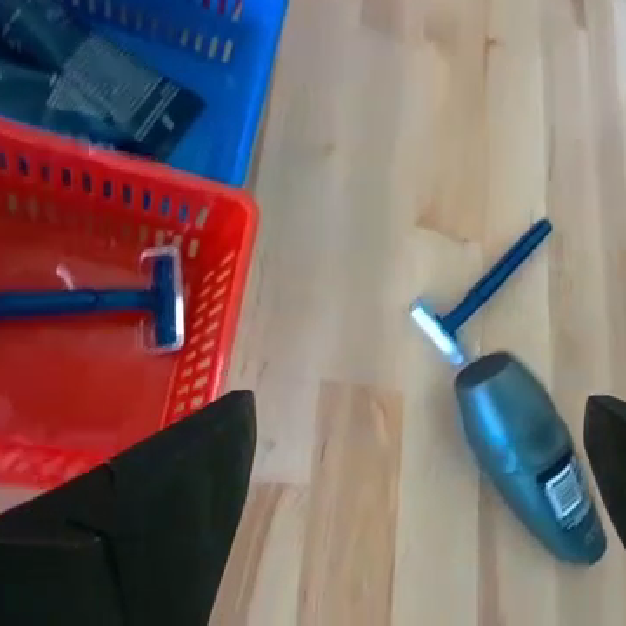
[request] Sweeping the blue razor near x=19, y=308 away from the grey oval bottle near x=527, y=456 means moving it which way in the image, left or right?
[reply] left
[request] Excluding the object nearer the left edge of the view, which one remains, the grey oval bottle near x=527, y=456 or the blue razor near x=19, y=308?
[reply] the grey oval bottle
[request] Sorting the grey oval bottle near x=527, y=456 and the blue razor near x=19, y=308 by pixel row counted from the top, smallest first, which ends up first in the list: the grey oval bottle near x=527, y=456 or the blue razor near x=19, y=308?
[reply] the blue razor
